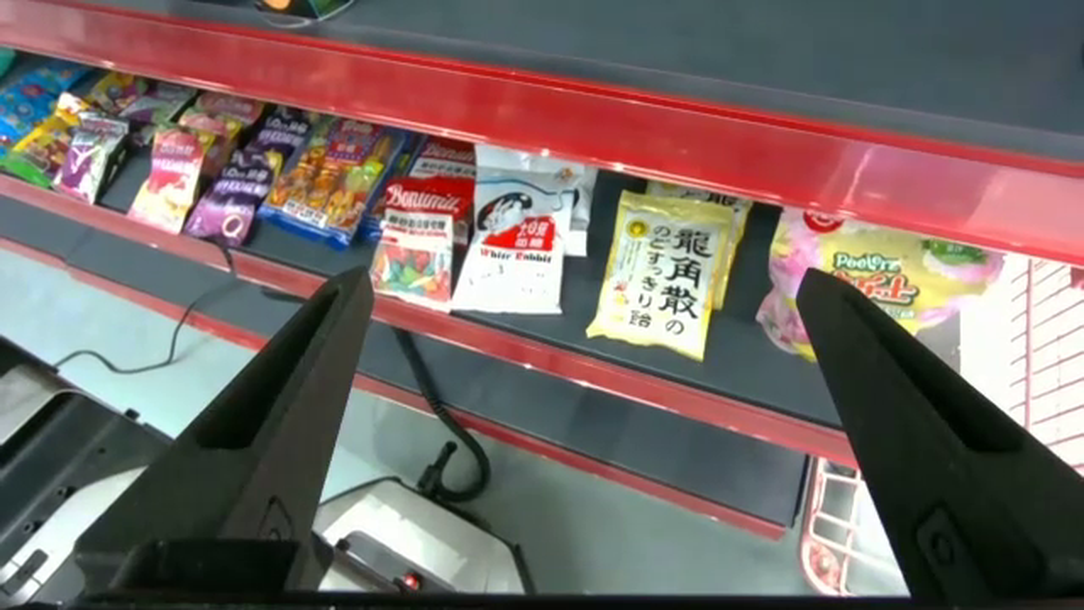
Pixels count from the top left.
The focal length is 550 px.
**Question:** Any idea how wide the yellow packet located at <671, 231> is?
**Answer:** 4.8 inches.

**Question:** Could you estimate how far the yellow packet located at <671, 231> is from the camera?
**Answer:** 25.5 inches.

